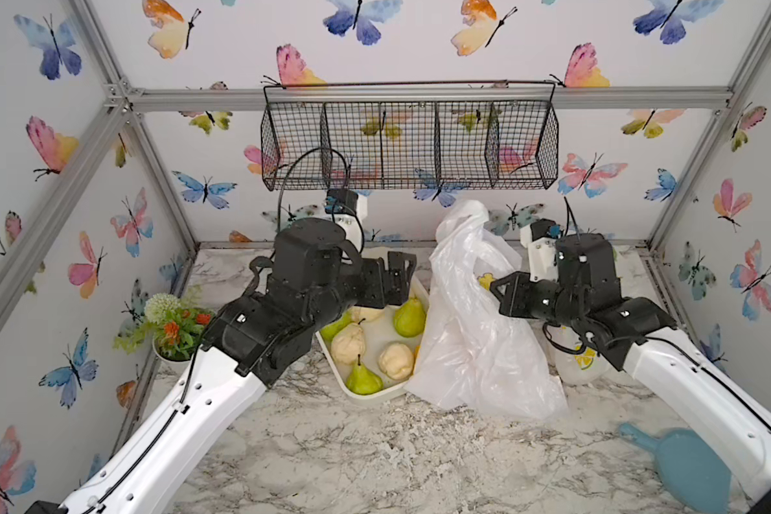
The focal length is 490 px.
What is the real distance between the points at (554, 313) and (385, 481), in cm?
43.7
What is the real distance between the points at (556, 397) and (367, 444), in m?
0.350
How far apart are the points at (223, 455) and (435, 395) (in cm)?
40.5
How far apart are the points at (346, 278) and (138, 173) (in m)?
0.747
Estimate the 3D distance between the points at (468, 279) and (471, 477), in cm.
36.5
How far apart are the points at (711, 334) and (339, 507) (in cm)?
85.7
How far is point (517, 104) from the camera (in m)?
0.946
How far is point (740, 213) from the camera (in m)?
0.974
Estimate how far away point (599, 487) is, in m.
0.859
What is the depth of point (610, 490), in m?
0.857
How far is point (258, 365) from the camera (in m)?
0.447
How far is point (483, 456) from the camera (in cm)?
89.4
